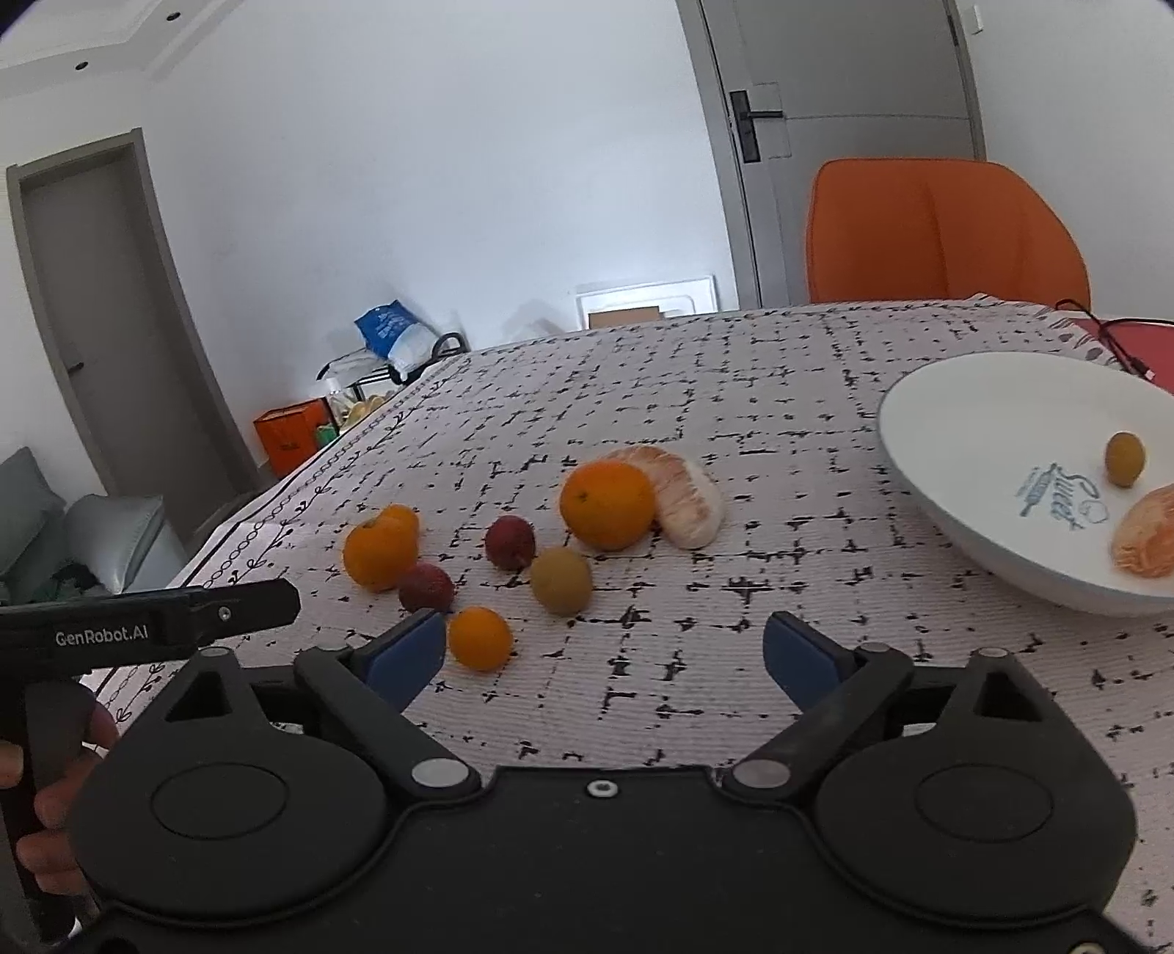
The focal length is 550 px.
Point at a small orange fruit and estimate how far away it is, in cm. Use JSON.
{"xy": [609, 498], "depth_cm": 23.4}
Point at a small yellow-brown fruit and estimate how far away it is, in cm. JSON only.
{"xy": [560, 574], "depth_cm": 21.4}
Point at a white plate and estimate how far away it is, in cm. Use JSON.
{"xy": [996, 442], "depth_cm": 23.2}
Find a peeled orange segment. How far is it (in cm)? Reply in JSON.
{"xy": [690, 508], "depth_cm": 24.2}
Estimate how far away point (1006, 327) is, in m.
0.36
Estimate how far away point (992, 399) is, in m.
0.24
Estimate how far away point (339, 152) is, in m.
1.64
